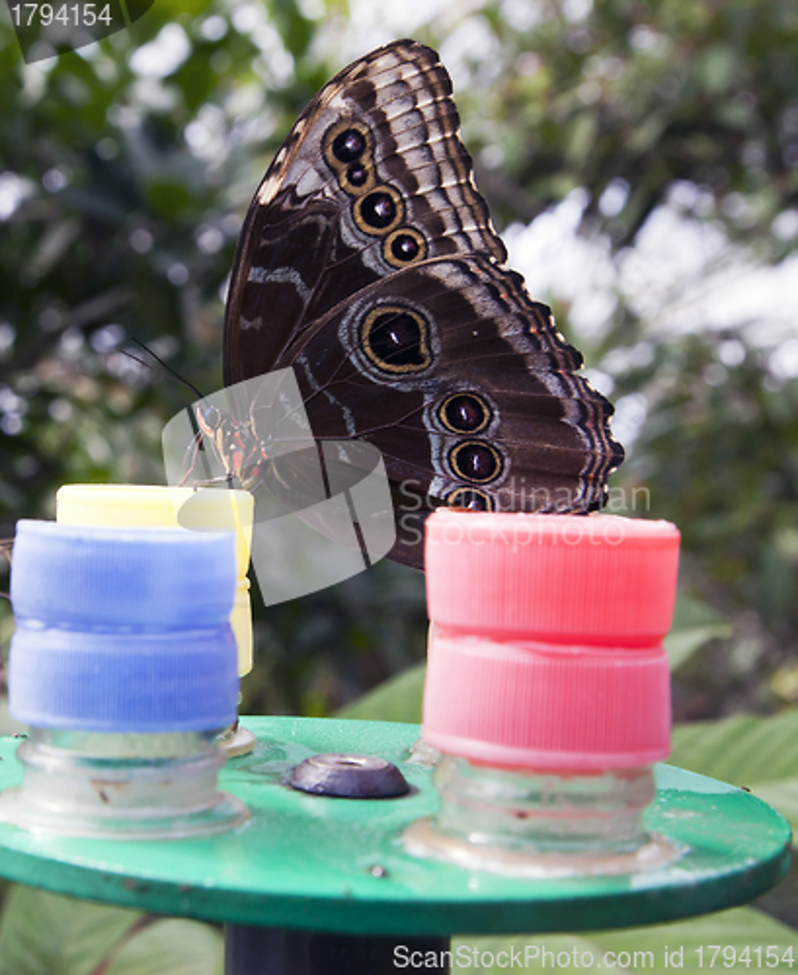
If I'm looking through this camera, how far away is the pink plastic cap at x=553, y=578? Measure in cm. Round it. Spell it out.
nineteen centimetres
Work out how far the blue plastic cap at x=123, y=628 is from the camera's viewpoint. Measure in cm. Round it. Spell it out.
nineteen centimetres
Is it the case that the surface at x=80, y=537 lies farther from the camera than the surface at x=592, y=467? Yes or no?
no
